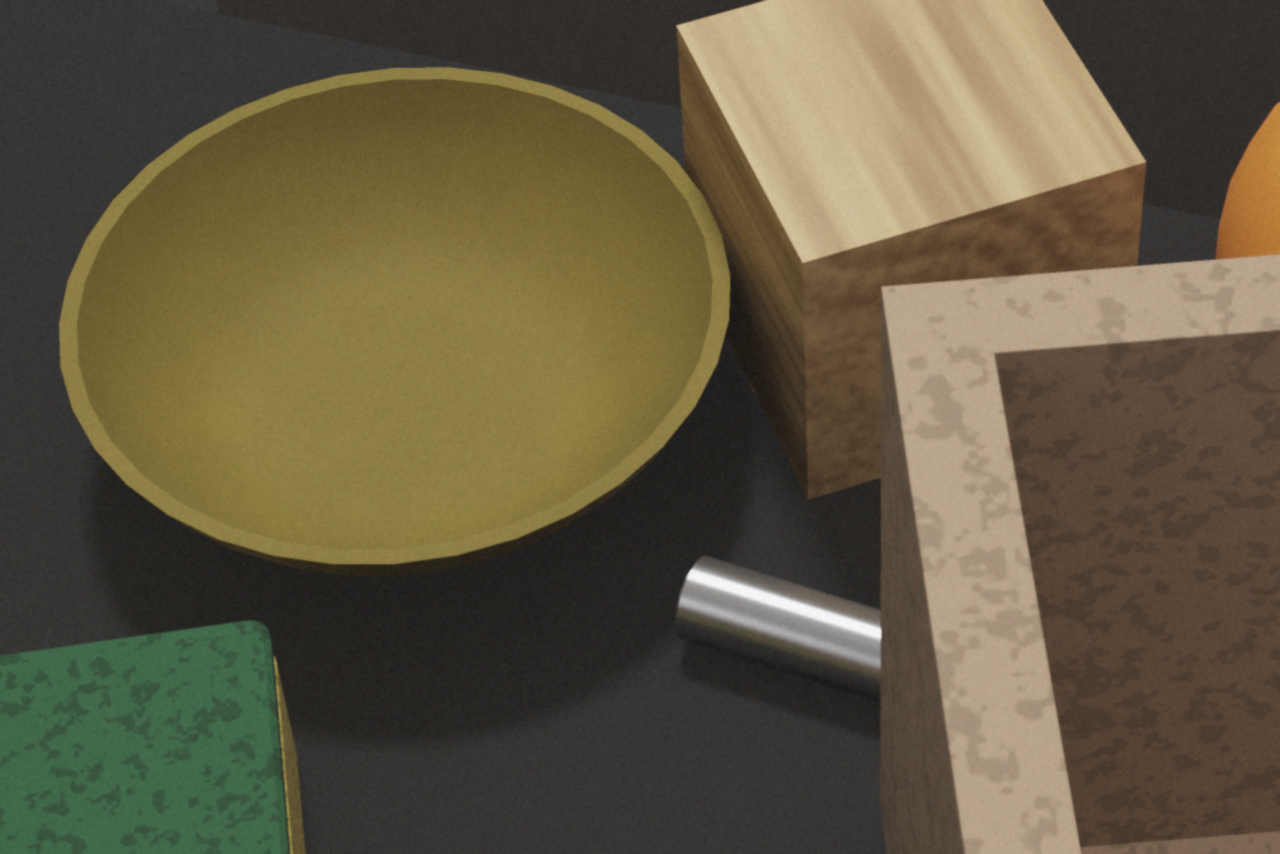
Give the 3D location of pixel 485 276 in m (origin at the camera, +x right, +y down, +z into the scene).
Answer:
(-0.028, -0.027, 0.610)

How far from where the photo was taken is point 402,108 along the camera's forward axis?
0.61 metres

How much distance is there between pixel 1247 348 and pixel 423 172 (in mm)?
213

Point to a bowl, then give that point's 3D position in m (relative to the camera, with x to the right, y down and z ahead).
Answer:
(395, 319), at (-0.043, -0.019, 0.605)

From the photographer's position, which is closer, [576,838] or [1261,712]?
[1261,712]

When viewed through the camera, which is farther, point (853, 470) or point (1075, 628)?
point (853, 470)

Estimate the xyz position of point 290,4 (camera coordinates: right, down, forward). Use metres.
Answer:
(-0.109, -0.131, 1.059)

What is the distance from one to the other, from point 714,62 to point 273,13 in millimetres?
521

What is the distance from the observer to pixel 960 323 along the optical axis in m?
0.44

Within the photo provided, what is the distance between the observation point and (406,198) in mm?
614

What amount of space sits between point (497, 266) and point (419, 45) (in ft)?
1.49

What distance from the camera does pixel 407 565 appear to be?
0.54 m

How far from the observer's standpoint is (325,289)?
2.001ft

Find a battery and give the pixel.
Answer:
(782, 626)

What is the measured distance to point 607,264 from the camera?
0.60 meters

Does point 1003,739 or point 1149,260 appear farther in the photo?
point 1149,260

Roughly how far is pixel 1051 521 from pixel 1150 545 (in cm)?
1.6

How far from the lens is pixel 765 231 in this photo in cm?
55.2

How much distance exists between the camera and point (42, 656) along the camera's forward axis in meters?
0.52
